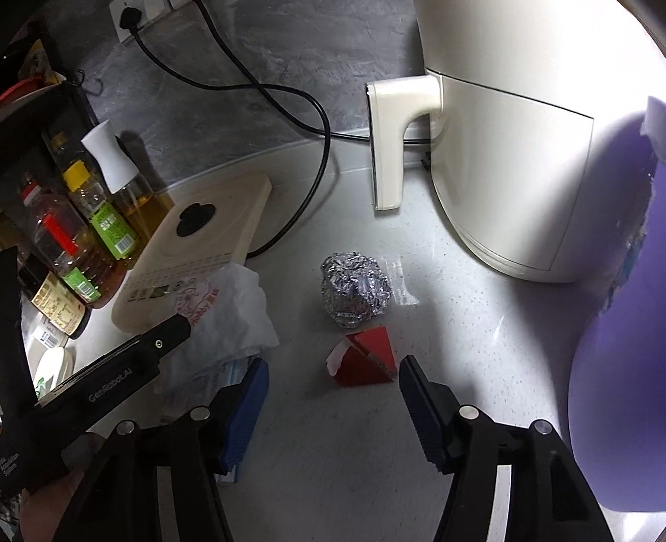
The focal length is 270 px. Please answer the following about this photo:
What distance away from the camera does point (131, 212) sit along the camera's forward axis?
308 mm

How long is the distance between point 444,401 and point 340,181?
0.981 ft

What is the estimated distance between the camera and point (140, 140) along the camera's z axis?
300 millimetres

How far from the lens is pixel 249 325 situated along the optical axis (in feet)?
0.57

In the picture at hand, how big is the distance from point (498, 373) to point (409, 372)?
94 millimetres

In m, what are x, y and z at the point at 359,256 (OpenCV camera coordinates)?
(0.019, -0.010, 0.187)

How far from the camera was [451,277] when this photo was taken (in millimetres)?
196

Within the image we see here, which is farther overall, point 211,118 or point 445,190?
point 211,118

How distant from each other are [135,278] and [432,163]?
1.141 ft

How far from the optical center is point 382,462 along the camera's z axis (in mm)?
122

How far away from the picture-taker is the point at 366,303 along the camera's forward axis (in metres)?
0.17

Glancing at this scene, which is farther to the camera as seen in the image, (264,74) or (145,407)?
(264,74)

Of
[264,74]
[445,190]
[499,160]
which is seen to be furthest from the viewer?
[264,74]

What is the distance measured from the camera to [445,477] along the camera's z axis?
4.18 inches

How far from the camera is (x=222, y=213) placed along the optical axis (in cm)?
29.2

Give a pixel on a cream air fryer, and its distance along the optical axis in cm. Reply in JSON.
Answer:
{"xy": [509, 133], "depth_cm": 10.8}

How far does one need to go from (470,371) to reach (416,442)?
5.5 cm

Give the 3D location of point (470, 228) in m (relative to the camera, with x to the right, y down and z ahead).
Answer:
(0.103, -0.033, 0.184)
